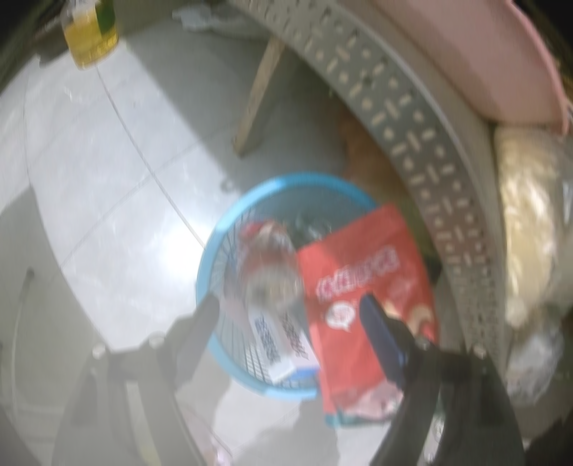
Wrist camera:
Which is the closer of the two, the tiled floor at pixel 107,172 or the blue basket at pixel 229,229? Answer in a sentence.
The blue basket is nearer the lens.

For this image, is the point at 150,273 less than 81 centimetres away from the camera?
yep

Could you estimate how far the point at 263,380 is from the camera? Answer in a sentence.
It's roughly 19.6 centimetres from the lens.

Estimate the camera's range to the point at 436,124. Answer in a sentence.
It's about 9.4 centimetres away.

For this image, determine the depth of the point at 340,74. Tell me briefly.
Approximately 11.8 centimetres.

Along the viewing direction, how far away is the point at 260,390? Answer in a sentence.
The point at 260,390 sits about 18.9 centimetres away.

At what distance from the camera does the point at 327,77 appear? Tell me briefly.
About 12.6 centimetres.

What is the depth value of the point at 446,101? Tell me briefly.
Close to 8.6 centimetres.

